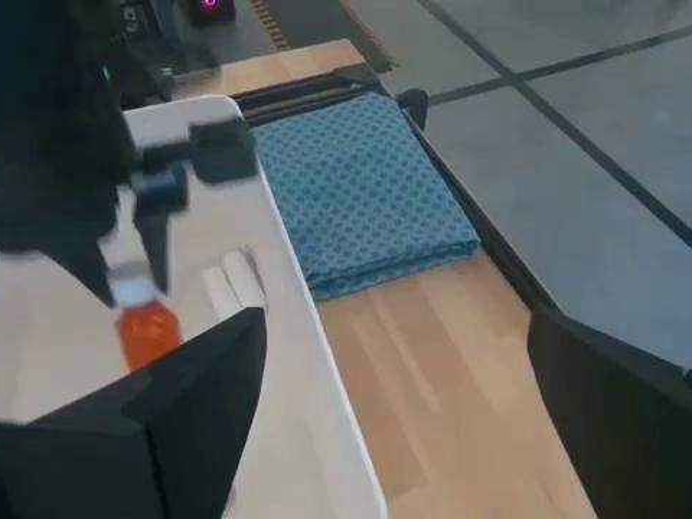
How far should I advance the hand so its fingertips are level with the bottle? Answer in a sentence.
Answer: That'd be 183 mm.
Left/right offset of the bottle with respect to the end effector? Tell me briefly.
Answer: 148 mm left, approximately.
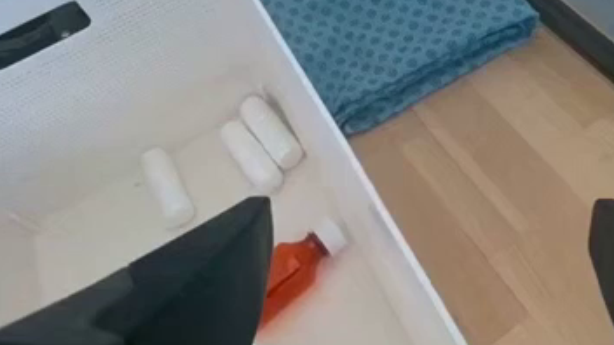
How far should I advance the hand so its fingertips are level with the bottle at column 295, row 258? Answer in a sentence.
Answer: That'd be 290 mm.
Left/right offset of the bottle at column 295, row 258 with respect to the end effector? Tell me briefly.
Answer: 72 mm left, approximately.
